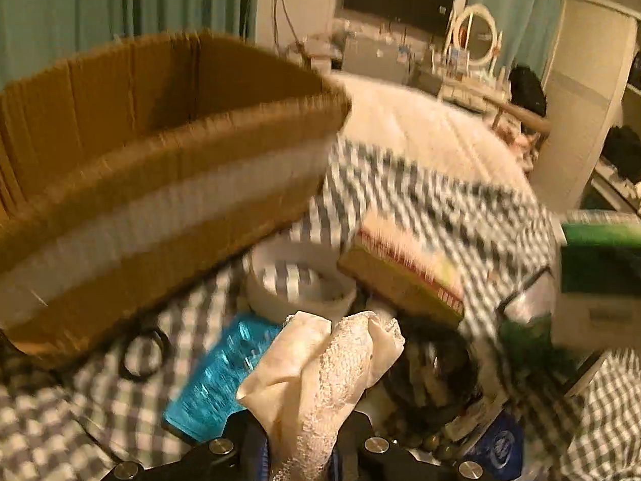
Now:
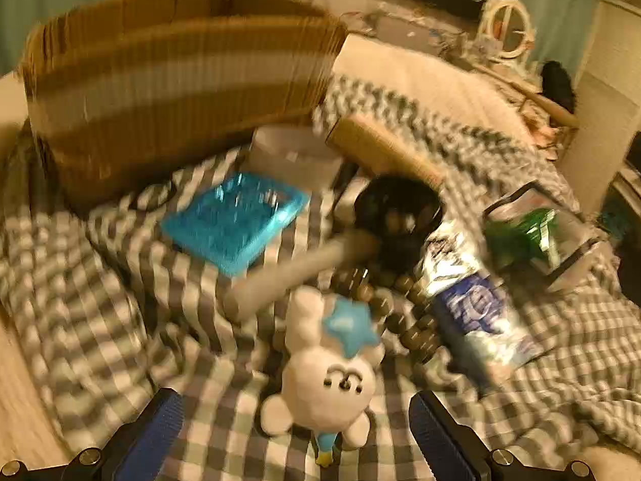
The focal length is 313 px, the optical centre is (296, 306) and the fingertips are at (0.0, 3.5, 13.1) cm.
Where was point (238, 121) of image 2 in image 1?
[227, 244]
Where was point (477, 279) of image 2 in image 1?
[502, 422]
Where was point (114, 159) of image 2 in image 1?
[88, 327]
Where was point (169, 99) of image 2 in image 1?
[141, 250]
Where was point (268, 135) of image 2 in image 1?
[265, 261]
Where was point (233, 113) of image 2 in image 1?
[221, 238]
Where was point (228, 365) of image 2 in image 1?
out of view
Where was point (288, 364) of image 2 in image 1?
out of view
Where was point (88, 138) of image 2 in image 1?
[51, 317]
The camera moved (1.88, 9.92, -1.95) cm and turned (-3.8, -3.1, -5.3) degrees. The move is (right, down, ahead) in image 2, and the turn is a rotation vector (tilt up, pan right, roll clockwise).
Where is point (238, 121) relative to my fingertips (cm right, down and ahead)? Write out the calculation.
Same point in image 1: (227, 244)
Lens distortion: too large to triangulate
Depth ≈ 23.4 cm
Right of the camera ≈ -5.1 cm
Down from the camera ≈ -16.1 cm
From the fingertips = (right, down, depth) - fingertips = (-5.1, -16.1, 23.4) - (0.0, 3.5, 13.1) = (-5.1, -19.6, 10.3) cm
If I closed now, would that point be between the fingertips? no
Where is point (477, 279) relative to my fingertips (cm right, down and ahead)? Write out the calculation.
Same point in image 1: (502, 422)
Lens distortion: too large to triangulate
Depth ≈ 18.6 cm
Right of the camera ≈ 12.3 cm
Down from the camera ≈ -1.9 cm
From the fingertips = (right, down, depth) - fingertips = (12.3, -1.9, 18.6) - (0.0, 3.5, 13.1) = (12.3, -5.4, 5.5) cm
If I closed now, would that point be between the fingertips? no
